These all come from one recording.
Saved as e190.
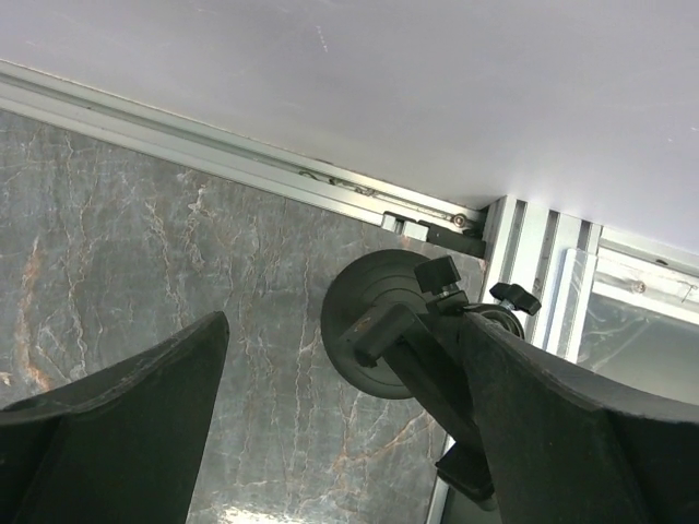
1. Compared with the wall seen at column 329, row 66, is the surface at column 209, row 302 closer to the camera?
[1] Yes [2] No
2
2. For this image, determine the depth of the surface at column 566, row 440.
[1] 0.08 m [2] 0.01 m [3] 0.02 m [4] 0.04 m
1
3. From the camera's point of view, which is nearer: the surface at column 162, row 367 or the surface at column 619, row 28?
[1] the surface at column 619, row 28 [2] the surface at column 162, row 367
2
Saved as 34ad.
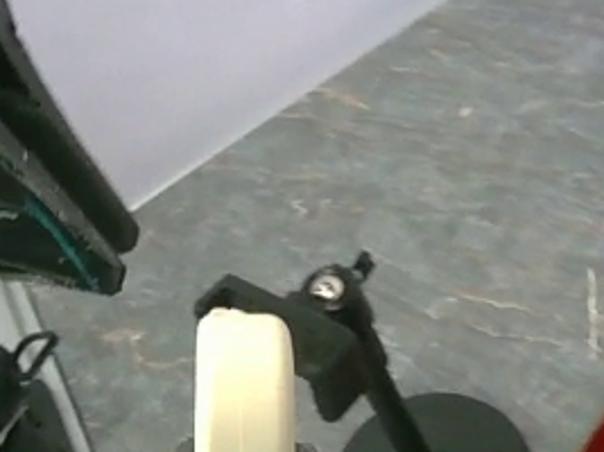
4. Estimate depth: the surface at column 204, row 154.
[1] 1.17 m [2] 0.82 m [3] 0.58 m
2
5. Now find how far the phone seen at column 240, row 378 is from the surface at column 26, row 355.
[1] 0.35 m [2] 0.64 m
2
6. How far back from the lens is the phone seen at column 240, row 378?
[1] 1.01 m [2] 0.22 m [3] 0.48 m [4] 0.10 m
4
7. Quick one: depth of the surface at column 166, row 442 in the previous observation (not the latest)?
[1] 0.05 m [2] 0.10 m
2
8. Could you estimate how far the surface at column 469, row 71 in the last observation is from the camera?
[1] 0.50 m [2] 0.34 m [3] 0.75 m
3
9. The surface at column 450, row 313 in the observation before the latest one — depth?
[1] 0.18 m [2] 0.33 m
1
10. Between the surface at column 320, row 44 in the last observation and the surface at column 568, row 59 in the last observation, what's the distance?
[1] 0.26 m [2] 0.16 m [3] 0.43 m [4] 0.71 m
1
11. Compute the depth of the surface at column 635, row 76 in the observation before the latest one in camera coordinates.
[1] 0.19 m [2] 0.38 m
1
